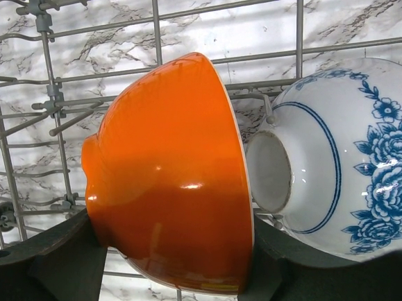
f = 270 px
(1) Distance of the blue-patterned bowl seen at (346, 153) from the gripper fingertips? Tell me briefly.
Solution: Roughly 3.5 inches.
(2) Distance of the orange bowl seen at (173, 174) from the gripper fingertips? Tell me briefly.
Solution: Roughly 2.3 inches.
